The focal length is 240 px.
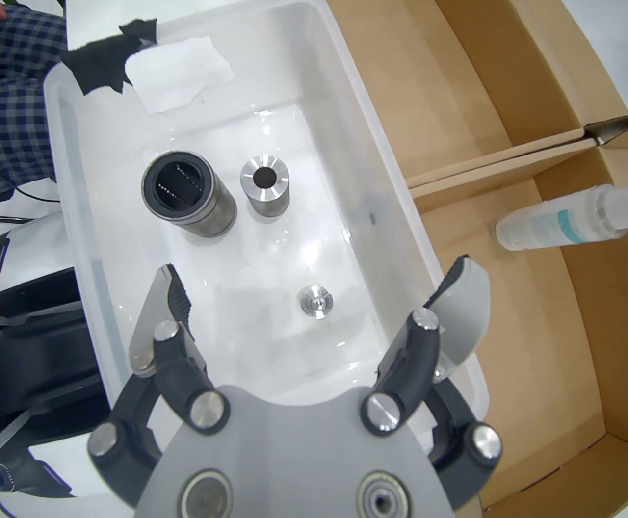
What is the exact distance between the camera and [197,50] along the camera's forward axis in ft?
0.538

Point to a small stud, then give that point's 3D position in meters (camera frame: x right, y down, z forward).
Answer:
(317, 301), at (0.012, 0.052, 0.226)

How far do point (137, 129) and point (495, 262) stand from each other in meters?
0.375

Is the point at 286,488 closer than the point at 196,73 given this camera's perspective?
Yes

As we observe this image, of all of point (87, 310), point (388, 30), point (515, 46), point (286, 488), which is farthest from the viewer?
point (388, 30)

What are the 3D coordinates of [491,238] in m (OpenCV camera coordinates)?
(0.196, -0.010, 0.233)

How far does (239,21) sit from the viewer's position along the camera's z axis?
0.508 ft

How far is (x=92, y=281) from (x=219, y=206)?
0.091 meters

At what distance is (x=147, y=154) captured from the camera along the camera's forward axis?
0.773ft

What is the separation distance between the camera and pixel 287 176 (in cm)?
18.5

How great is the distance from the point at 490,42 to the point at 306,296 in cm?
33.6

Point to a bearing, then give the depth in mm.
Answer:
(188, 195), 199 mm

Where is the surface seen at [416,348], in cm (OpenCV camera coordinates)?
(3.7, 3.3, 7.5)

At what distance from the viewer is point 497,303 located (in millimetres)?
226

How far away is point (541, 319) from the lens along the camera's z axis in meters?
0.226

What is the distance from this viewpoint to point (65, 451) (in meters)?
0.394

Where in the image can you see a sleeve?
(266, 190)

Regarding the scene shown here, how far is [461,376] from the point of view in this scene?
0.130 metres

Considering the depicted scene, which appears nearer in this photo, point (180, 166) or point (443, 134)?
point (180, 166)

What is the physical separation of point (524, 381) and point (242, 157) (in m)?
0.369
